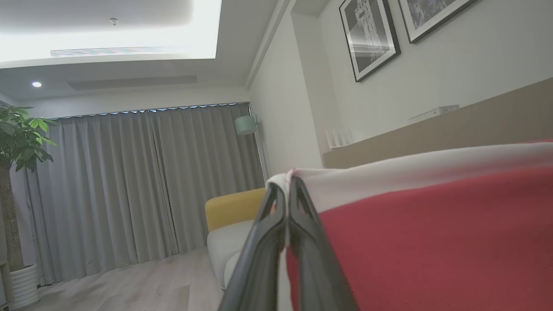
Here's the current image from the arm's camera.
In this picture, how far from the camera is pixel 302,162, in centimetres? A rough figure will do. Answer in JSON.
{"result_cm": 233}

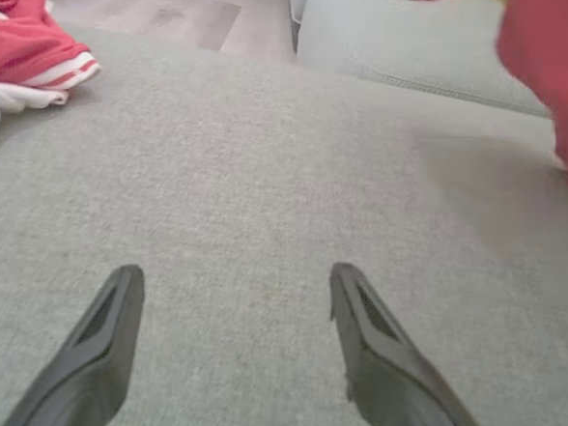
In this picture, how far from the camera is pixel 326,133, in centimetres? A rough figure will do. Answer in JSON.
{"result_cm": 31}

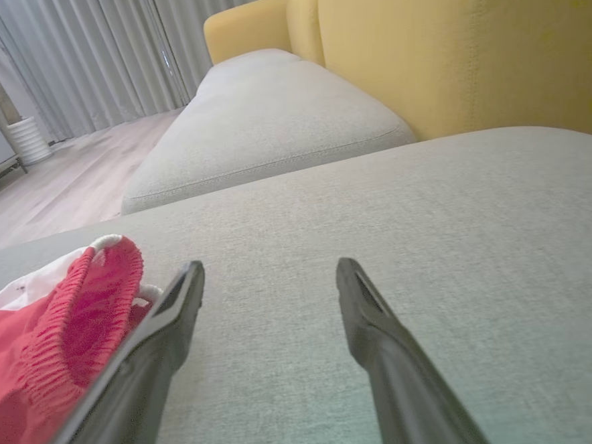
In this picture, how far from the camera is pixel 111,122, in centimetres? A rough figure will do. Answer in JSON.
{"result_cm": 345}

